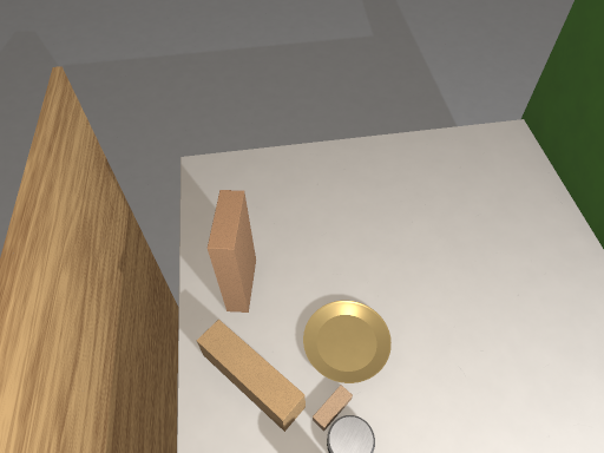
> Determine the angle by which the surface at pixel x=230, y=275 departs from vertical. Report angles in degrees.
~0°
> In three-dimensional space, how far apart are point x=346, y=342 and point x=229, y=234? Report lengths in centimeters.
~34 centimeters
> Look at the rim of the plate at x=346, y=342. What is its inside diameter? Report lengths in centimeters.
~18 centimeters
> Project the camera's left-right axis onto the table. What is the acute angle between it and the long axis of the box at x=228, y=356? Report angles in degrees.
~41°
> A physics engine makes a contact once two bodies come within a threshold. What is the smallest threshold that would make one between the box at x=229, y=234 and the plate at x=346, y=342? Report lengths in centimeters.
~13 centimeters
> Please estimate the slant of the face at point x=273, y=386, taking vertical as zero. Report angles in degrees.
~90°
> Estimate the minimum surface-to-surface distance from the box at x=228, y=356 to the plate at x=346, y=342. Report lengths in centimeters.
~6 centimeters
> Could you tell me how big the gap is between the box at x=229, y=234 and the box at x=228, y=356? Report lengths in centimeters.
~5 centimeters
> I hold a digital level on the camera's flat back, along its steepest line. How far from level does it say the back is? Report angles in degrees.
~36°
